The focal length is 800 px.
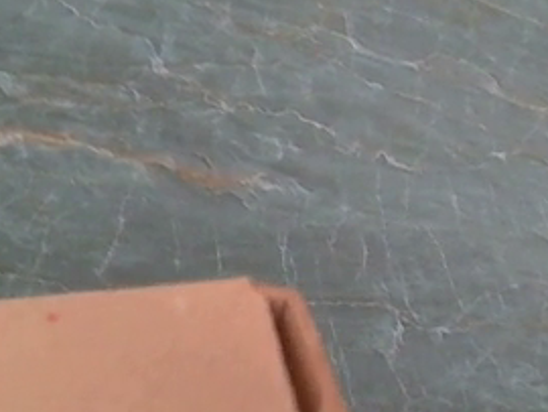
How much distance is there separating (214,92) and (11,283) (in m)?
0.10

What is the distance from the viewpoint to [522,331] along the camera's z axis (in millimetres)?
223

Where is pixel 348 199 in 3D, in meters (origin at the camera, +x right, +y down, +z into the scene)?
(0.024, -0.002, 0.248)

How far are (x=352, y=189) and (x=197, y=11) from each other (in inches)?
3.98

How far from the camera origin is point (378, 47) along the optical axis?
1.037ft

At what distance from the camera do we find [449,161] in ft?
0.90

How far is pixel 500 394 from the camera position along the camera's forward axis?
20.5cm

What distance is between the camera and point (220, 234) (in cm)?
22.7

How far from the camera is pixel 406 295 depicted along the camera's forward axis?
0.736 feet

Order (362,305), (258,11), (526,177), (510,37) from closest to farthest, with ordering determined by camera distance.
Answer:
(362,305) → (526,177) → (258,11) → (510,37)

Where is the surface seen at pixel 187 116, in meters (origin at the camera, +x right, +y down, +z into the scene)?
(-0.027, -0.028, 0.262)

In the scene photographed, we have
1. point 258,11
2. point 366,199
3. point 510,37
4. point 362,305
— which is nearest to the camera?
point 362,305

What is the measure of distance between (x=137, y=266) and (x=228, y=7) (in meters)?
0.14

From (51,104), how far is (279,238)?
8.2cm

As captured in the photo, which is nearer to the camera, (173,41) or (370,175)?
(370,175)

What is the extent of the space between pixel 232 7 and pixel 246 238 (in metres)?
0.12

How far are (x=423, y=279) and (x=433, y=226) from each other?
24 mm

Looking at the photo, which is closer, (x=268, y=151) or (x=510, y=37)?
(x=268, y=151)

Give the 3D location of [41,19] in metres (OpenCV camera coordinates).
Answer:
(-0.077, -0.063, 0.282)

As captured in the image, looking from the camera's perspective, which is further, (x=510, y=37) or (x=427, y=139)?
(x=510, y=37)

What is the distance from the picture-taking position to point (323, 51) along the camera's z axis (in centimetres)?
30.5

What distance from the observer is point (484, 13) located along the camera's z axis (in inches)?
14.04

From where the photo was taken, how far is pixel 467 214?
0.839ft
